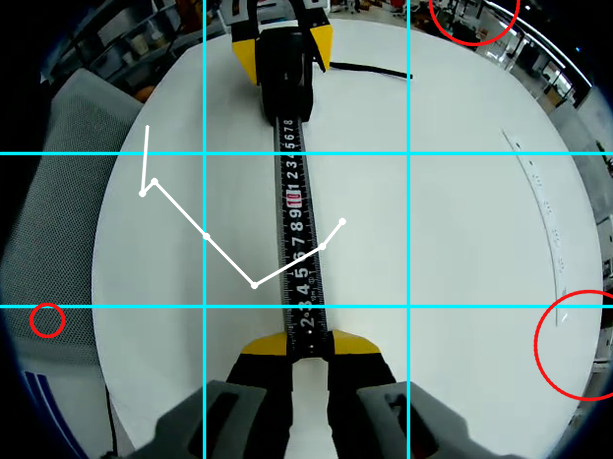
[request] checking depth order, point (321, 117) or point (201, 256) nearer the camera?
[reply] point (201, 256)
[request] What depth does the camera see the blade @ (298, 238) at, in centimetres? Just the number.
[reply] 12.9
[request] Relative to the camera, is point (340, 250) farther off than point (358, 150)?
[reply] no
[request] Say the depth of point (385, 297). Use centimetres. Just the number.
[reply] 12.6
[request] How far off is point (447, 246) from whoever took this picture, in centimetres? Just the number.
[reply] 13.3
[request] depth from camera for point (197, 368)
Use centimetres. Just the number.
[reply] 11.4
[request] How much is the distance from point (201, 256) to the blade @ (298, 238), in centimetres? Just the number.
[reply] 7.6
